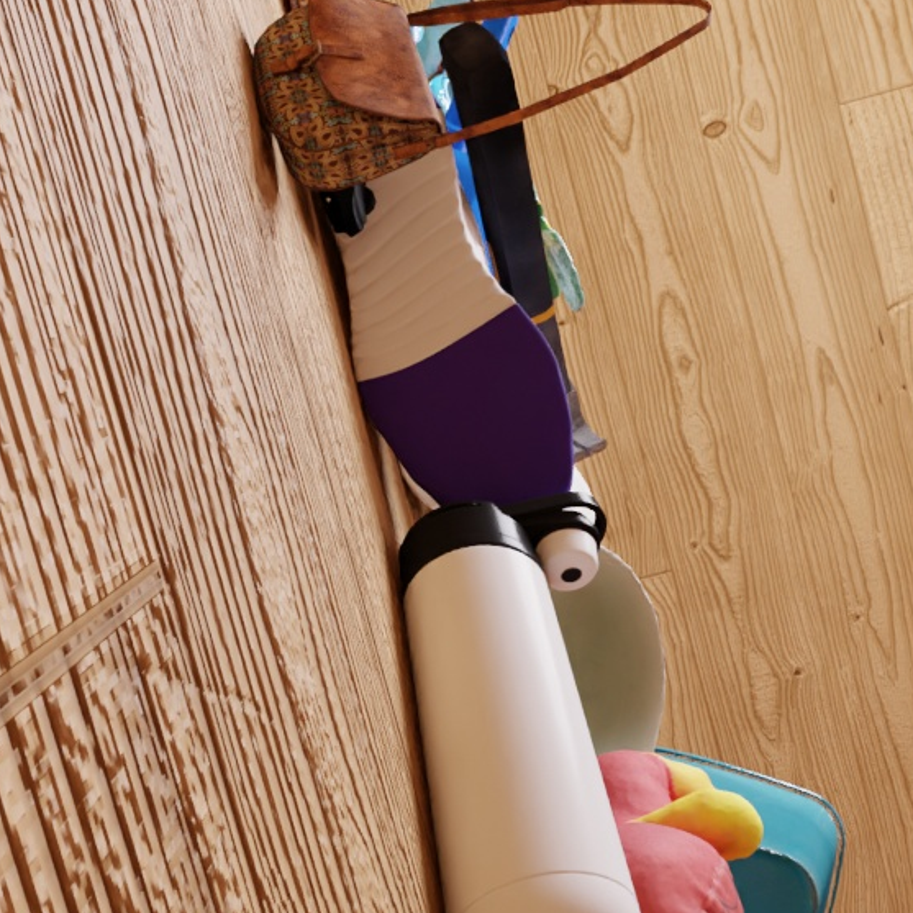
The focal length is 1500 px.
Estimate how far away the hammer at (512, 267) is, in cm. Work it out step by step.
Opposite edges: (471, 23), (576, 456)
Real size across the line of sight ≈ 24.7 cm
Size in pixels = √((576 − 471)² + (456 − 23)²) = 446 px
Depth = focal length × real size / size in pixels = 1500 × 24.7 / 446 = 83.1 cm
